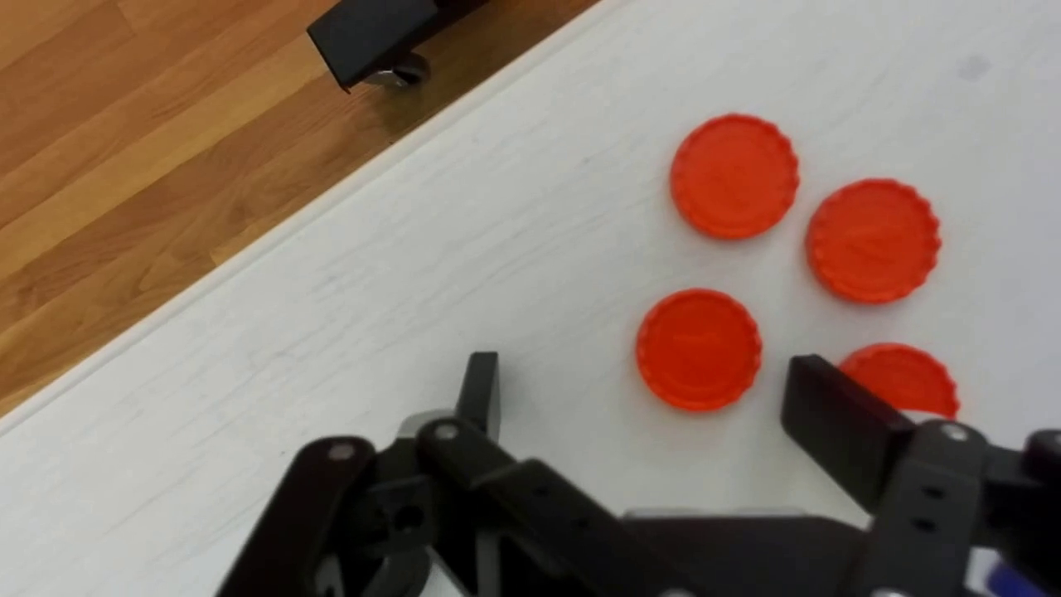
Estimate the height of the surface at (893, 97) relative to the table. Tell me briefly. The surface at (893, 97) is 0.000 m above the table.
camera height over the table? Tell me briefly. The camera is 0.160 m above the table.
